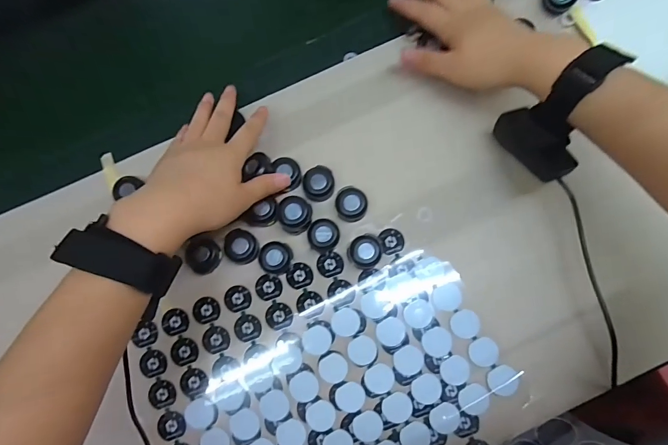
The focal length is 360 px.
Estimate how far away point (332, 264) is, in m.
0.321
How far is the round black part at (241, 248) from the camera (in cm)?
32.1
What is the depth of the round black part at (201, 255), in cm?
32.2
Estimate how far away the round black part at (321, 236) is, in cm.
32.2
